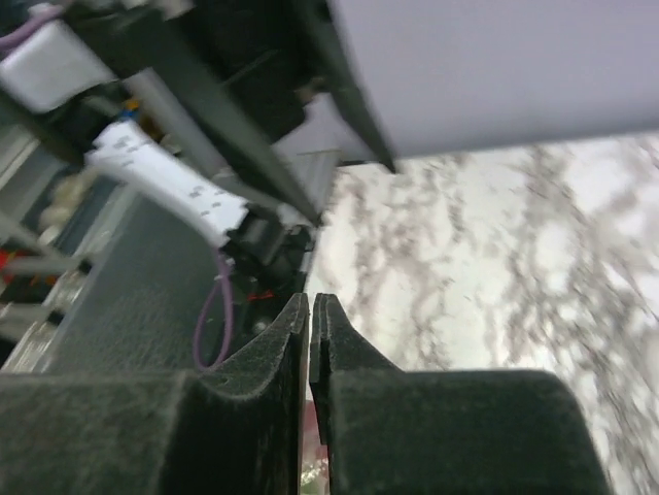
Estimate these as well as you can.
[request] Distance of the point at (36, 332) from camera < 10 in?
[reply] no
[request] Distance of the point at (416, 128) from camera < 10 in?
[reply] no
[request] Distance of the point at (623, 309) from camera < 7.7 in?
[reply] no
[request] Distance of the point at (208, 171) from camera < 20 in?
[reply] no
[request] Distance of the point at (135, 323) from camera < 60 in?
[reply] yes
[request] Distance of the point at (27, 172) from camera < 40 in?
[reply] no
